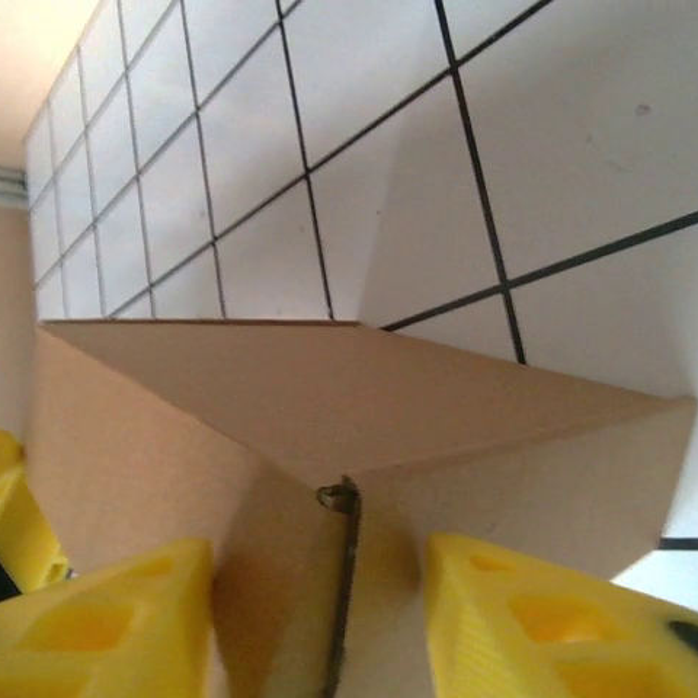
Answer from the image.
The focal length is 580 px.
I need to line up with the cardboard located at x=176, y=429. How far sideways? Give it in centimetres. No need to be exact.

3 cm to the left, roughly.

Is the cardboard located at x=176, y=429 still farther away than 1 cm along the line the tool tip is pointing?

Yes.

